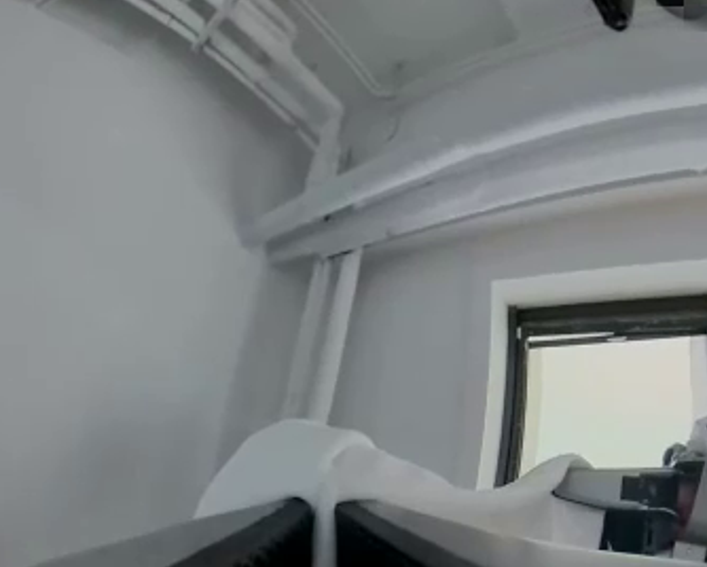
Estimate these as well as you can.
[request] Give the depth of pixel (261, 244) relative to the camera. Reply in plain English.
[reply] 1.75 m.
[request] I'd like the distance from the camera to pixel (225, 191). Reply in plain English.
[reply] 1.72 m, roughly.
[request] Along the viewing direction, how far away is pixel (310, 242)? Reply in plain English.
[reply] Estimated at 1.67 m.
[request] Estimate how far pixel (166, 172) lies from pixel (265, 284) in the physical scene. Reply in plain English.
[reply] I get 0.81 m.
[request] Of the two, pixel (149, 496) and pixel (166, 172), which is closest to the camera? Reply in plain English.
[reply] Pixel (149, 496), by the look of it.
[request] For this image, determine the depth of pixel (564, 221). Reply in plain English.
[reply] It's 1.27 m away.
